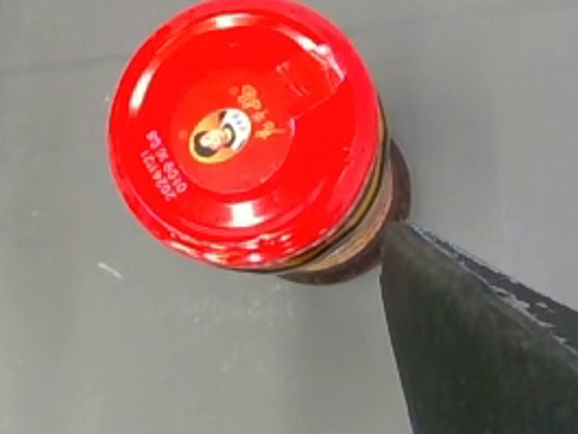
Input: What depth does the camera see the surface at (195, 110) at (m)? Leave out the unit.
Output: 0.204
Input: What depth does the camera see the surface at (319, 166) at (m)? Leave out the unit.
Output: 0.197
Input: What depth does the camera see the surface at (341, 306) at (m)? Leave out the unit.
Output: 0.329
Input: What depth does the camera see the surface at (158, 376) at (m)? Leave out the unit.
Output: 0.340
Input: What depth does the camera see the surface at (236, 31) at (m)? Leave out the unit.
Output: 0.203
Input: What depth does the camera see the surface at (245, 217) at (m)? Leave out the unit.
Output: 0.199
